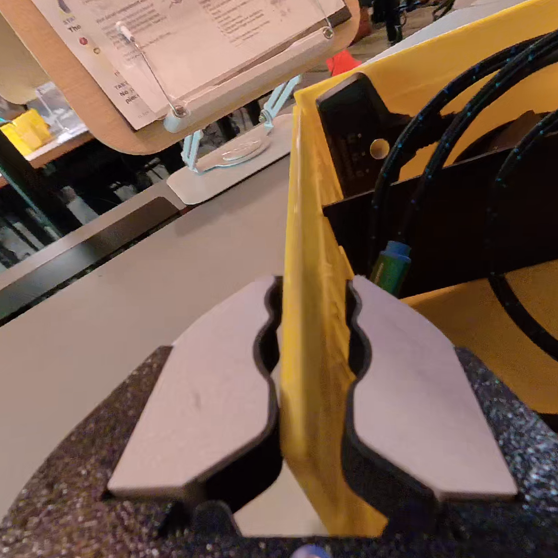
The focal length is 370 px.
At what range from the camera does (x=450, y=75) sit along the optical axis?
11.03 inches

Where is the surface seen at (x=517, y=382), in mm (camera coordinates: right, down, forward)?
(113, 50, 162)

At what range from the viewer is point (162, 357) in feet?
0.299

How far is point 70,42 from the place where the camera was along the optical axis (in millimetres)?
382

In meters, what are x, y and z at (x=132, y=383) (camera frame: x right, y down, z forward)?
(-0.032, 0.024, 0.084)

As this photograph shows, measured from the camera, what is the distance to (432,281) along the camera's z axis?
211 millimetres

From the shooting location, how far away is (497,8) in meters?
0.668

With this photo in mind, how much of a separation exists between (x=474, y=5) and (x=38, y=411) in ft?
3.101

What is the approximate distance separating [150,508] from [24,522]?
1.9 cm

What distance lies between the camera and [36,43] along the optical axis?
37.6 cm

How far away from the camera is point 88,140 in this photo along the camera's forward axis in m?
1.560

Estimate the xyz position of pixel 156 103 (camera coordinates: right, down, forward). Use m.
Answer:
(-0.112, -0.160, 0.384)

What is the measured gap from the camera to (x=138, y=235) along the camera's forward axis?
488 millimetres

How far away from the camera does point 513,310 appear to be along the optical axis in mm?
160
